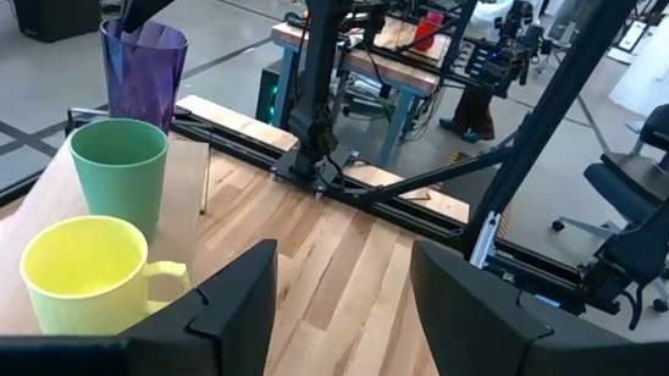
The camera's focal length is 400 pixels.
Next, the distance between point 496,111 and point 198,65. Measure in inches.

about 107.5 in

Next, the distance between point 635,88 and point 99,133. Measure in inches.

about 216.5 in

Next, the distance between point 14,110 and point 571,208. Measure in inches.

about 144.7 in

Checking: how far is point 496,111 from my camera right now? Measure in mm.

about 3773 mm

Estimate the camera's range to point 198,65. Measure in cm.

about 330.0 cm

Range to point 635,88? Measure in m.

about 4.466 m

